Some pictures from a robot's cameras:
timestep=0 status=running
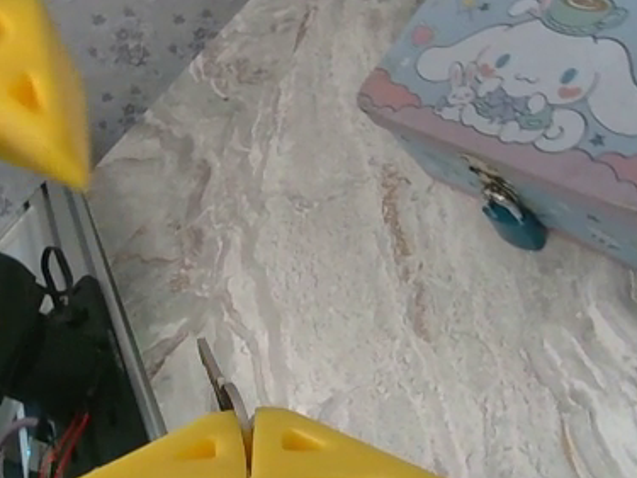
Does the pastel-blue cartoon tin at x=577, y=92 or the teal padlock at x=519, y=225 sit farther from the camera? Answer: The teal padlock.
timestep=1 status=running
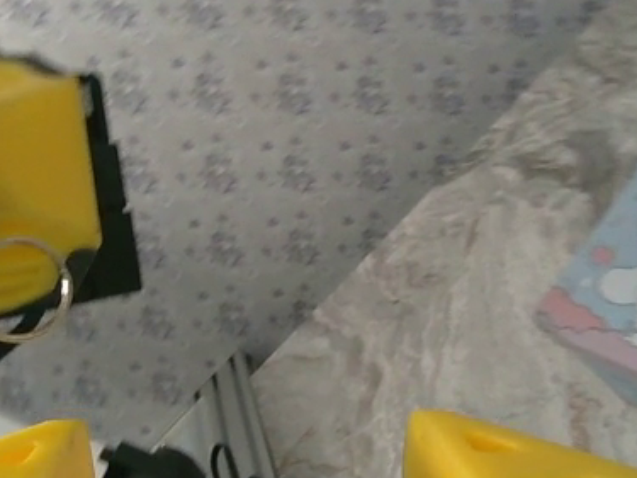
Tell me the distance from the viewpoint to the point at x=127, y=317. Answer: 0.738 m.
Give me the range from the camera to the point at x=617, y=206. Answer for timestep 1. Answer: 0.378 m.
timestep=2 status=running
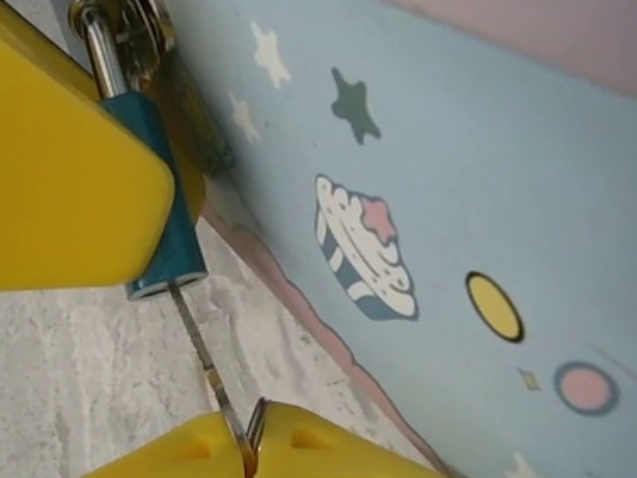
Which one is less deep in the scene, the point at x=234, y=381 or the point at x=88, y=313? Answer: The point at x=234, y=381.
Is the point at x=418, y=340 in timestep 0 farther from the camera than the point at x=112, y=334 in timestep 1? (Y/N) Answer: N.
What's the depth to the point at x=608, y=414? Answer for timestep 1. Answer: 0.395 m.
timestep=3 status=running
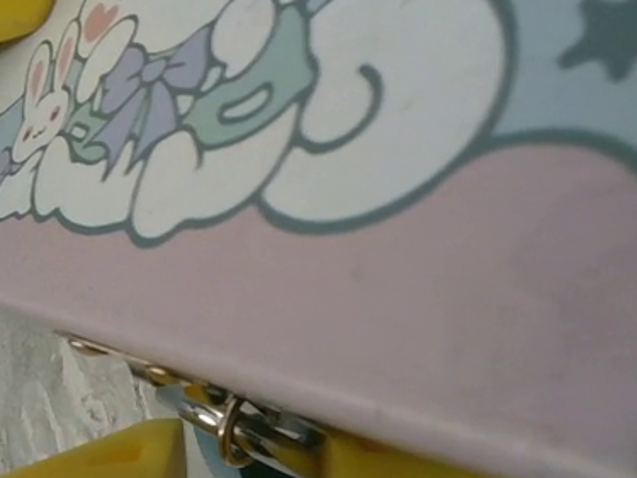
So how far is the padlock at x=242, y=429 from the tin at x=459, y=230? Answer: 0.055 m.
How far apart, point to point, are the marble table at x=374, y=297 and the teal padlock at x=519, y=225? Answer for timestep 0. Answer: 0.095 m.
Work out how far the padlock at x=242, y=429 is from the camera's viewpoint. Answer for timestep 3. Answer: 0.083 m.
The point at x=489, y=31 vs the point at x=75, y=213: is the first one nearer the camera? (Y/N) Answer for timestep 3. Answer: Y.
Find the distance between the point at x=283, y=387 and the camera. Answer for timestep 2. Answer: 0.179 m.
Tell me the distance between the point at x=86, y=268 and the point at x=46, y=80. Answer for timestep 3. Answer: 0.039 m.
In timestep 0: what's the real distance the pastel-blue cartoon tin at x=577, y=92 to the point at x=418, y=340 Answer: 0.147 m.
